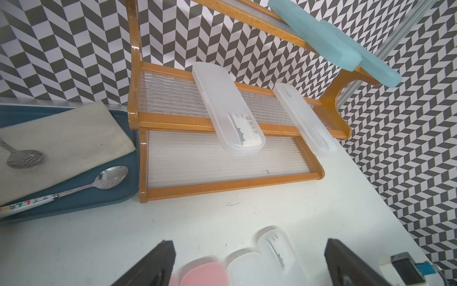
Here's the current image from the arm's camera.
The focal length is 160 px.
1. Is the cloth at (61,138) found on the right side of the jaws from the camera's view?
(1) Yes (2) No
(2)
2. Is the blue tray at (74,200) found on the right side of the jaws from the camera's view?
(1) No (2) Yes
(1)
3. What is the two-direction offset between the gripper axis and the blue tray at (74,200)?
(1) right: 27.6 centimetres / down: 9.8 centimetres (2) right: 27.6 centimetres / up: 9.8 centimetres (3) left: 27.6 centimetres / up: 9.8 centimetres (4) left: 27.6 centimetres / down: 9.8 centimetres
(4)
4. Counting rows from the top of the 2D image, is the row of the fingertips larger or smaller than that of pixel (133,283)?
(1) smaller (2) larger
(1)
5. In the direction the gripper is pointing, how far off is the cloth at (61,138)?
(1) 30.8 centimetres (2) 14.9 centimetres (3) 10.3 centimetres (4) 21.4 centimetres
(4)
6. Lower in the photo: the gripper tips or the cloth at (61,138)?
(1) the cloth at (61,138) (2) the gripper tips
(2)
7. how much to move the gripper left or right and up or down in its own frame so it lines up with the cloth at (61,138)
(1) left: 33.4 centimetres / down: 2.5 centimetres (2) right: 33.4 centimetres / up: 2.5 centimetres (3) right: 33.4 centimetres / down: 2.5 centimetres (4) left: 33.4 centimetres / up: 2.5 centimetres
(1)
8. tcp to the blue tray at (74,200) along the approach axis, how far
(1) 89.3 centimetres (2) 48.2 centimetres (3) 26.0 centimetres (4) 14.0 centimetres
(4)
